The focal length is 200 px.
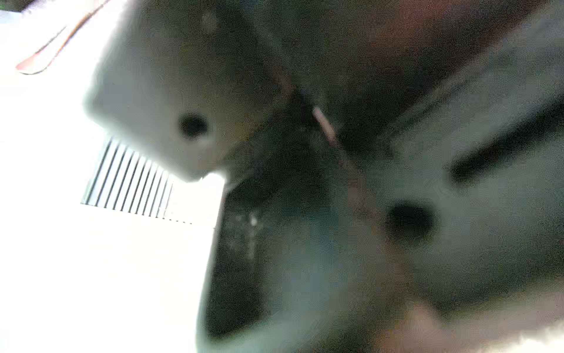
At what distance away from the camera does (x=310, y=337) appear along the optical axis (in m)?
0.030

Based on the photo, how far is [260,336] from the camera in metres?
0.036

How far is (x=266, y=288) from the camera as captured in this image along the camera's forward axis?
0.144 feet

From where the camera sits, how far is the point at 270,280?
0.044 metres

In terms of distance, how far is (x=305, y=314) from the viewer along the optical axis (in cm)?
3.4

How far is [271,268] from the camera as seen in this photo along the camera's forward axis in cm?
4.6

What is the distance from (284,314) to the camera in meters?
0.037

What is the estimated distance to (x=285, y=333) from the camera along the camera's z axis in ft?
0.111
